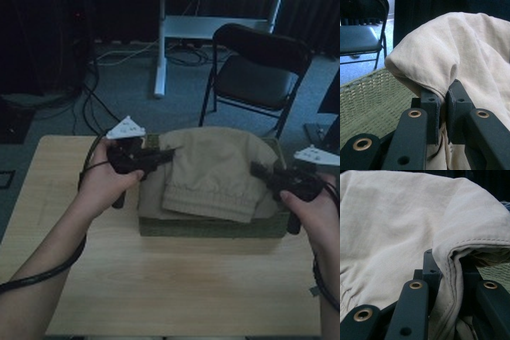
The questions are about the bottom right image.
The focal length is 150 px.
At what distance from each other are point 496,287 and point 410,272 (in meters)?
0.054

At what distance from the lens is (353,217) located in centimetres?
14.2

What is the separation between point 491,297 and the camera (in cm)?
6.2

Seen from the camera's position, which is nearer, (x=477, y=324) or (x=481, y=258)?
(x=477, y=324)

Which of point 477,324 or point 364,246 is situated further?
point 364,246

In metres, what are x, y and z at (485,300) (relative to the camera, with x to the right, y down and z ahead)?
(0.025, 0.019, 0.062)

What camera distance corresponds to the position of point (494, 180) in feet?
6.061

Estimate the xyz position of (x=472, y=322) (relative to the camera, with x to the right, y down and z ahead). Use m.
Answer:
(0.024, 0.034, 0.076)

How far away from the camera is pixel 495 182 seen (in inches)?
72.96

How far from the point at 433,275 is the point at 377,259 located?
0.060 m

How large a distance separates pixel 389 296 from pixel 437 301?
35 millimetres

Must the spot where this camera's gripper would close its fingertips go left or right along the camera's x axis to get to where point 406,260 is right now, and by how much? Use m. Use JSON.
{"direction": "left", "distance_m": 0.025}

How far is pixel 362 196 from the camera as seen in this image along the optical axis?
14.1 centimetres

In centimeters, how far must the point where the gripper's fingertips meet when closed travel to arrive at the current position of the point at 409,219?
4.7

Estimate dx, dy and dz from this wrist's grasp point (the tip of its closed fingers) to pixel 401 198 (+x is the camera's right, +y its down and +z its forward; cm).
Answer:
(-3.2, -5.6, 2.3)

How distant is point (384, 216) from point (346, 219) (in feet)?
0.119

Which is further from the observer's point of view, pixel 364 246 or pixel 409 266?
pixel 364 246

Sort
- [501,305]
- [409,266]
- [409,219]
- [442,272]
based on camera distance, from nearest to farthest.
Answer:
[501,305]
[442,272]
[409,266]
[409,219]

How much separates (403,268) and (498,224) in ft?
0.207

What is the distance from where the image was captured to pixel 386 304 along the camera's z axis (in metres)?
0.096

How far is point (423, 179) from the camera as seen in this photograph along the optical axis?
13.1cm

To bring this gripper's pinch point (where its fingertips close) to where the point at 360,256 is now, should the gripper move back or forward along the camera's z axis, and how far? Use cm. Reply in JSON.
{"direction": "forward", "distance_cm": 2.6}

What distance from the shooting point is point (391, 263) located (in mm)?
110

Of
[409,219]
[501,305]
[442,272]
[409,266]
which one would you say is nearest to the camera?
[501,305]

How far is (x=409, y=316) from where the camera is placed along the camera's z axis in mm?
54

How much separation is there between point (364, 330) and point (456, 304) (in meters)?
0.042

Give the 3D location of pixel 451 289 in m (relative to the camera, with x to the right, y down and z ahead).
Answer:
(0.013, 0.017, 0.075)
